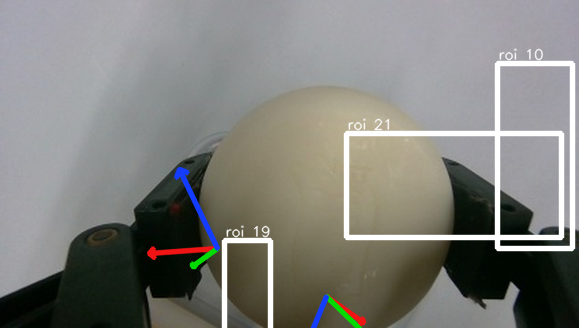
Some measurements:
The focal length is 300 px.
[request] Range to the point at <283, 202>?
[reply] 7.0 cm
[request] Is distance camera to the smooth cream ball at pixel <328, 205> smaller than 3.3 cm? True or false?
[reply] False
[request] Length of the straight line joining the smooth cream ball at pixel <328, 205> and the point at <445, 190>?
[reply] 3.2 cm
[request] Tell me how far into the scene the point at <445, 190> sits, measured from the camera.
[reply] 7.5 cm
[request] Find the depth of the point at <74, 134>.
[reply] 16.3 cm
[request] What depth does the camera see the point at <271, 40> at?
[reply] 15.4 cm
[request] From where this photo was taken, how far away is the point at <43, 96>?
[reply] 16.2 cm
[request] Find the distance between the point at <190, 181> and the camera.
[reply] 8.1 cm
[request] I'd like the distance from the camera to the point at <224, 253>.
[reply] 7.5 cm
